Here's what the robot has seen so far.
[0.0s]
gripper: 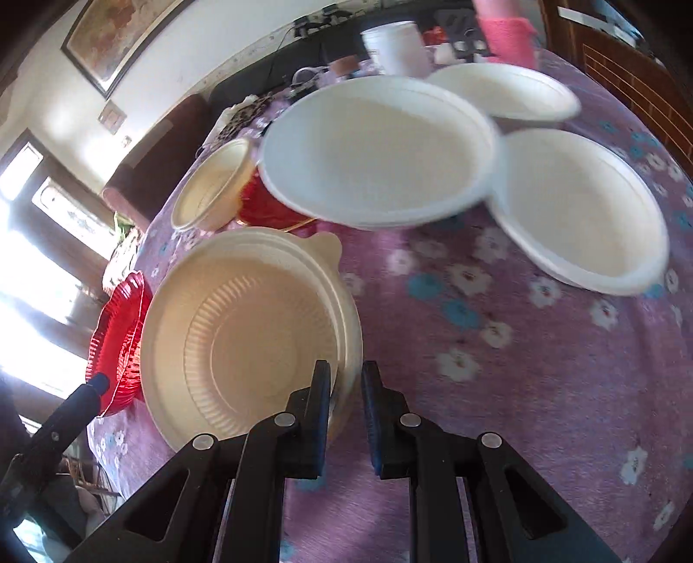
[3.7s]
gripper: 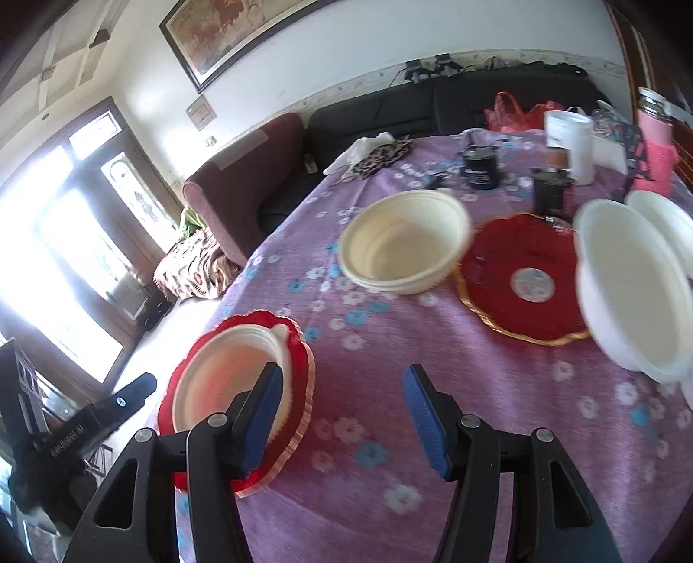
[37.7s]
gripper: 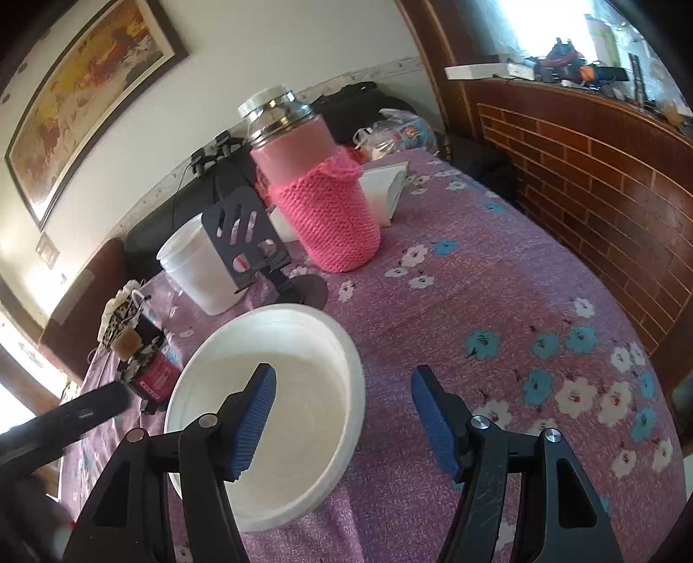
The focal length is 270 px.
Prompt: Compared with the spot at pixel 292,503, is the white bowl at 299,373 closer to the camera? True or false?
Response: False.

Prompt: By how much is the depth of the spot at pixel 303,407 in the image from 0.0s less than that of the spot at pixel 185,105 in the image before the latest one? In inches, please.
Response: 62.5 inches.

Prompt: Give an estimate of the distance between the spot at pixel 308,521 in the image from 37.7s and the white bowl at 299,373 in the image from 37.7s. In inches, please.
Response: 4.3 inches.

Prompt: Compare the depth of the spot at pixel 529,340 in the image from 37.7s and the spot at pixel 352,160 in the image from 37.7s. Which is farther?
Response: The spot at pixel 352,160 in the image from 37.7s.

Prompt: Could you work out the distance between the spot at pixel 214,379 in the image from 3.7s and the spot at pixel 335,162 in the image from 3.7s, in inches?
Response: 22.5 inches.

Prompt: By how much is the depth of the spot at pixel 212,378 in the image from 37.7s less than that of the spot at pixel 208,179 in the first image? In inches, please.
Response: 5.9 inches.

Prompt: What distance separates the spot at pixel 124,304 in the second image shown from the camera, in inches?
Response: 89.1 inches.

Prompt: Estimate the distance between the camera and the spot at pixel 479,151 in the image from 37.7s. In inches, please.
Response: 30.6 inches.

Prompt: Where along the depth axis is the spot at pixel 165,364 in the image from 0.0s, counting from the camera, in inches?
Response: 5.8 inches.

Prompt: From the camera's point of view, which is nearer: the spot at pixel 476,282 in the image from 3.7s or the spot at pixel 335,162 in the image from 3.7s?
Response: The spot at pixel 476,282 in the image from 3.7s.

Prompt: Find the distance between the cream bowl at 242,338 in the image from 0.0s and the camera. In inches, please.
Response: 6.3 inches.

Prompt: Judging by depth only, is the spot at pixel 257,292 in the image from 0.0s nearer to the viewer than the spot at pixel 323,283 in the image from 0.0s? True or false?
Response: False.

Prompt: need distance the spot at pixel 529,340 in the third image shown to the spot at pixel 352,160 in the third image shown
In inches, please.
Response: 7.7 inches.

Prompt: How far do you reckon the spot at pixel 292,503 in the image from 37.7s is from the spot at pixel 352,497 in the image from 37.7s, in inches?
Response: 2.0 inches.

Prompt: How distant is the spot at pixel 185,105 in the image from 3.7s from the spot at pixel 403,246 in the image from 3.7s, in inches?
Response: 107.2 inches.

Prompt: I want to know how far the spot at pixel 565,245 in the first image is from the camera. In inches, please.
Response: 4.9 inches.

